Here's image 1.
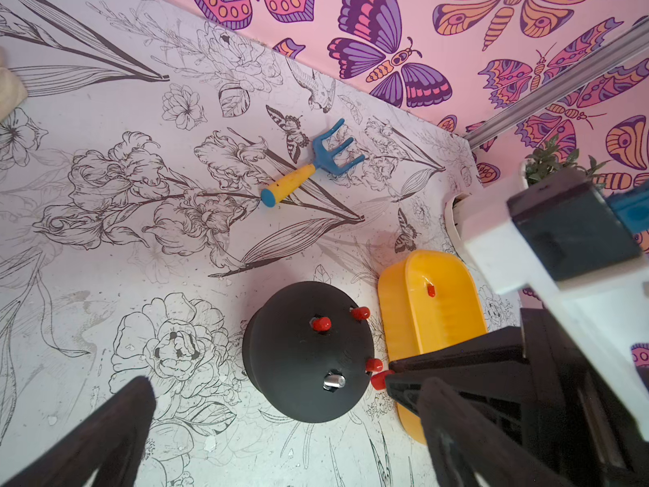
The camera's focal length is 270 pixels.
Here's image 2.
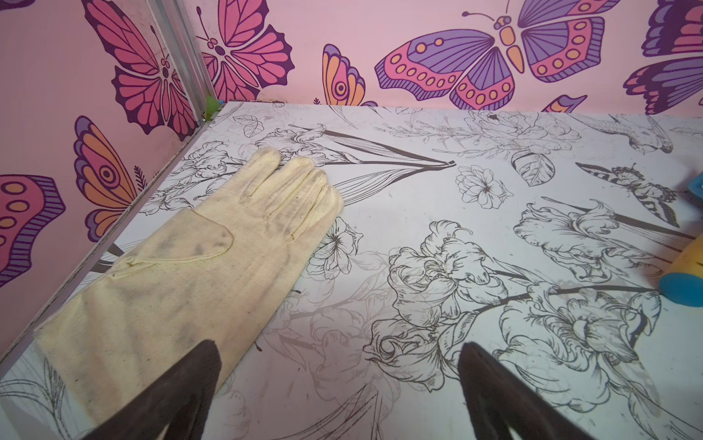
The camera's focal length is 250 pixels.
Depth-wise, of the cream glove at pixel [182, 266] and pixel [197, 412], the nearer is pixel [197, 412].
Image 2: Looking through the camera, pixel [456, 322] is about 176 mm away.
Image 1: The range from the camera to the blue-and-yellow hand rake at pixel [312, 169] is 405 mm.
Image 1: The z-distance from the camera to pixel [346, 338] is 225 mm.
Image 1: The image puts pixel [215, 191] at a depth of 321 mm.
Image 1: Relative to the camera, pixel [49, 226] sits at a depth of 213 mm.
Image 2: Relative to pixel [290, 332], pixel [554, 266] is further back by 30 mm.
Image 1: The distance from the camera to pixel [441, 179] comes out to 667 mm.
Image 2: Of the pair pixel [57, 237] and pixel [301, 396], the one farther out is pixel [57, 237].
